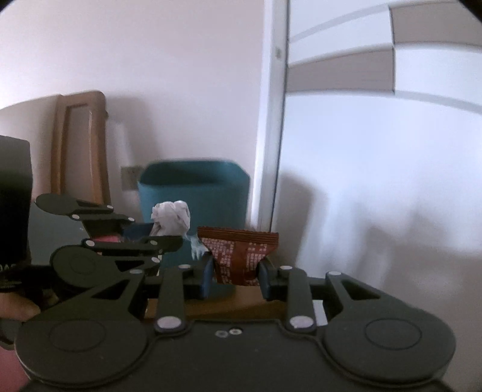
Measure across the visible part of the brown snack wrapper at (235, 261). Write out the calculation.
Actual size ≈ 3.1 cm
Edge pixels: (234, 284), (238, 229)
Size in pixels = sqrt((238 - 234)^2 + (284 - 229)^2) = 55 px
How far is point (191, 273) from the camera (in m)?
0.098
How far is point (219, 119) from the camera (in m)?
0.701
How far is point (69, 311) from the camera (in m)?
0.052
